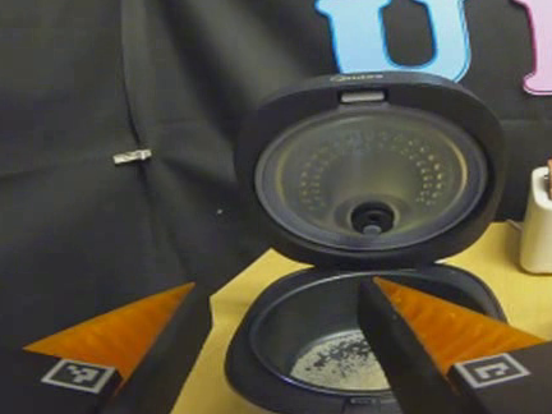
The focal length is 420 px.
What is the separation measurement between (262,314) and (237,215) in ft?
2.514

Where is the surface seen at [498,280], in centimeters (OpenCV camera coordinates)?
(35.7, 15.3, 58.8)

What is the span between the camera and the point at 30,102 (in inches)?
31.07

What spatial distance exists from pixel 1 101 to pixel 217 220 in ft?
2.240

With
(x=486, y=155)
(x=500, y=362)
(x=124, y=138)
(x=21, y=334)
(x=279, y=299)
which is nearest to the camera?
(x=500, y=362)

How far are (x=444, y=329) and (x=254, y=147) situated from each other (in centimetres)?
26.9

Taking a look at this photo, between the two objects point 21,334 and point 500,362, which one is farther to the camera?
point 21,334

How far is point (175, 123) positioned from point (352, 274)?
783 mm

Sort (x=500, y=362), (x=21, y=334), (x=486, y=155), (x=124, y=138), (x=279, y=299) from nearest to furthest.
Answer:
(x=500, y=362), (x=486, y=155), (x=279, y=299), (x=21, y=334), (x=124, y=138)

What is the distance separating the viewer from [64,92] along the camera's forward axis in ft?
2.832

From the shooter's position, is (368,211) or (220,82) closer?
(368,211)

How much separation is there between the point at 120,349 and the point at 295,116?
260 millimetres

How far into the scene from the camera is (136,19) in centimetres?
93.9

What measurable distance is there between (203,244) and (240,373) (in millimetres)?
901

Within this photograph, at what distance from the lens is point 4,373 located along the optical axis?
7.4 cm

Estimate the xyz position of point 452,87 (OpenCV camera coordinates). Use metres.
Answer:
(0.131, -0.095, 0.267)

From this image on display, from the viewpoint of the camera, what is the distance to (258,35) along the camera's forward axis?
87.8 centimetres

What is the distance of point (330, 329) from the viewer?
18.01 inches

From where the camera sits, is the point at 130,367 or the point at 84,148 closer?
the point at 130,367

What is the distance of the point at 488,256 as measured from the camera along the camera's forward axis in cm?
67.8

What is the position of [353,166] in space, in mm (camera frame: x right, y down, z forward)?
(72, -41, 375)

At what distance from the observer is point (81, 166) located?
94.5 cm

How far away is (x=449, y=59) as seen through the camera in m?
0.750
